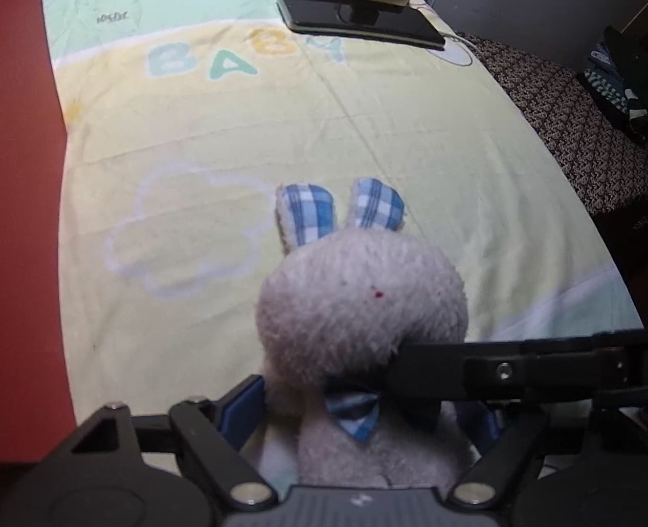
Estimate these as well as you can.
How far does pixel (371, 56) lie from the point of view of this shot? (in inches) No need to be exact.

Around 12 inches.

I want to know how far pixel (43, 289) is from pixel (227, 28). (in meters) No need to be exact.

They're about 0.25 meters apart.

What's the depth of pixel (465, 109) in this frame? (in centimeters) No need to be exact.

It's roughly 30 centimeters from the lens.

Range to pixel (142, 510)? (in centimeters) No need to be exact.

Estimated at 5 centimeters.

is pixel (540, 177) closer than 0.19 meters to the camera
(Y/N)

N

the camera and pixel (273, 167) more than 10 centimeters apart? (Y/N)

Y

